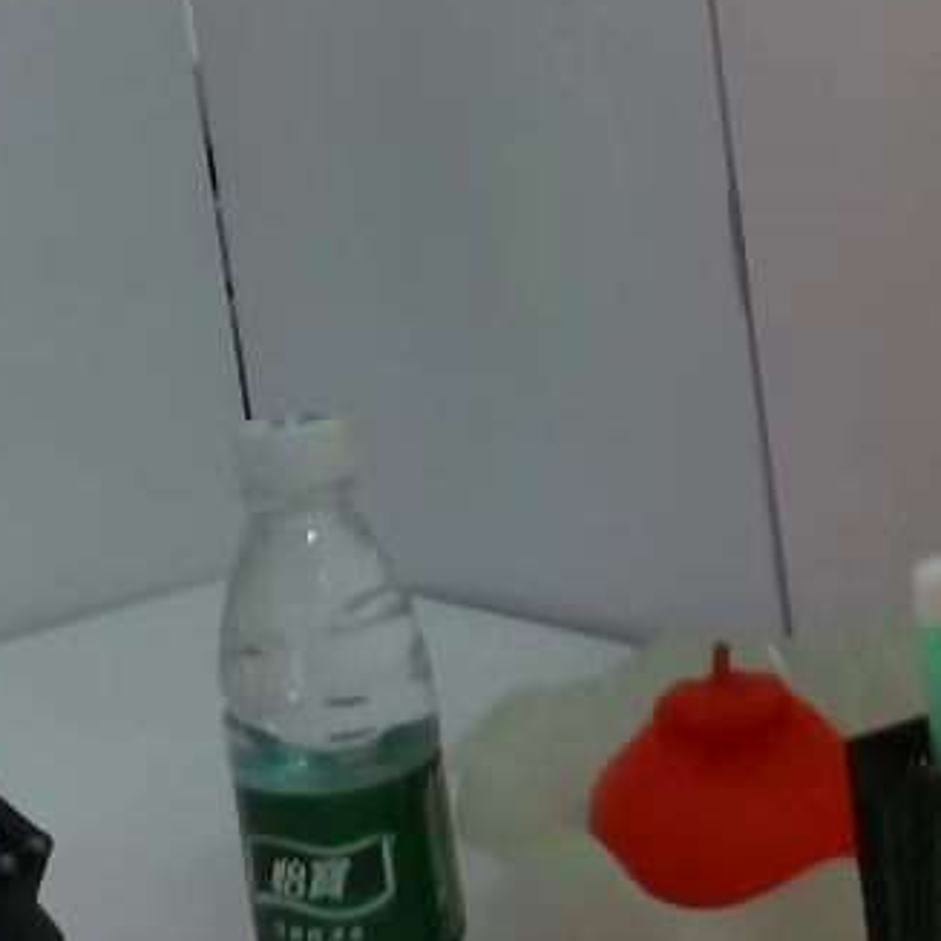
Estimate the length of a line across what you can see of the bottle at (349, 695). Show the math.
Actual size ≈ 5.8 cm
Edge pixels: (224, 712), (432, 685)
Apparent size = √((432 - 224)² + (712 - 685)²) = 210 px
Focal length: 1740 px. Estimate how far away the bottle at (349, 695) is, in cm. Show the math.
Depth = focal length · actual size / apparent size = 1740 · 5.8 / 210 = 48.1 cm
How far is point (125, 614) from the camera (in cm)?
101.9
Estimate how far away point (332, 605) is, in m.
0.47
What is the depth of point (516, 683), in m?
0.80
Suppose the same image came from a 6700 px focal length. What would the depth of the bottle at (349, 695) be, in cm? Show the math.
Depth = focal length · actual size / apparent size = 6700 · 5.8 / 210 = 185.0 cm
